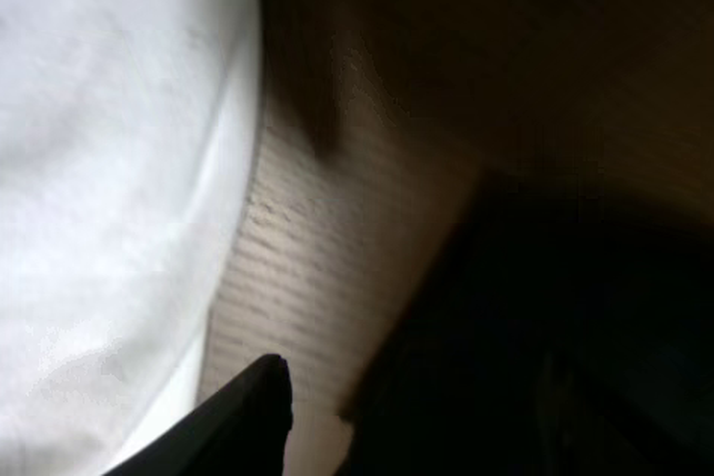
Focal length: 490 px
1. What tool-frame translation puts the tip on the white garment at pixel (101, 48)?
6.6 centimetres left / 5.7 centimetres up / 3.7 centimetres forward.
